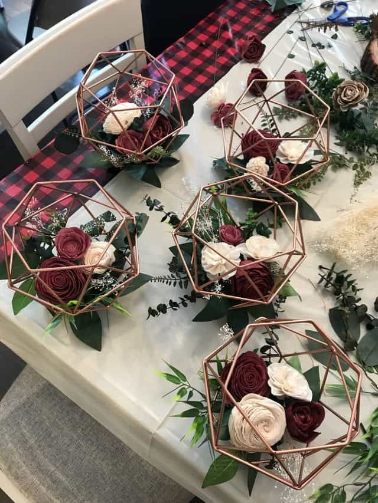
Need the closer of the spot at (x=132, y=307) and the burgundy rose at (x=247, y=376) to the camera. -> the burgundy rose at (x=247, y=376)
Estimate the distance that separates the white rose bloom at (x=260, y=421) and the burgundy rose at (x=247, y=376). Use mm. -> 61 millimeters
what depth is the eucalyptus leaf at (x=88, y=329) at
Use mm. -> 879 millimeters
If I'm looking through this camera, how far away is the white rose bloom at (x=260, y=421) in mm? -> 744 millimeters
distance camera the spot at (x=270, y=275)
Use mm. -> 863 millimeters
